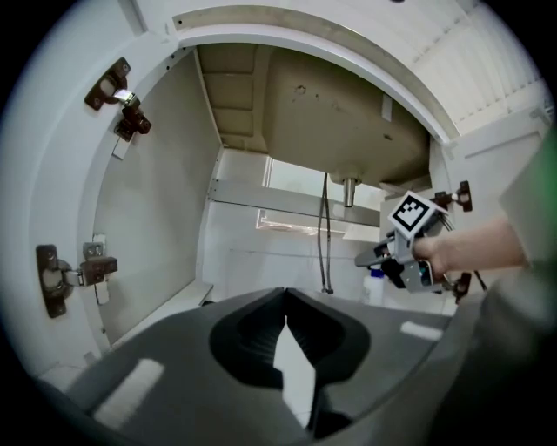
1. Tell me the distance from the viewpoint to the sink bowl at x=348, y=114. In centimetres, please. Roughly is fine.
It's roughly 19 cm from the lens.
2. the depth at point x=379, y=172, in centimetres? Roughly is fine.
34 cm or so.
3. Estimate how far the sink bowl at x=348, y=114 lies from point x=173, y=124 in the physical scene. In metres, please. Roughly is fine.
Around 0.33 m, point to point.
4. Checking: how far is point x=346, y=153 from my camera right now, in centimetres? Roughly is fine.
Depth: 30 cm.
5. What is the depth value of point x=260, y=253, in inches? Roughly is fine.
It's roughly 20 in from the lens.
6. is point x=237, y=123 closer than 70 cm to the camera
yep
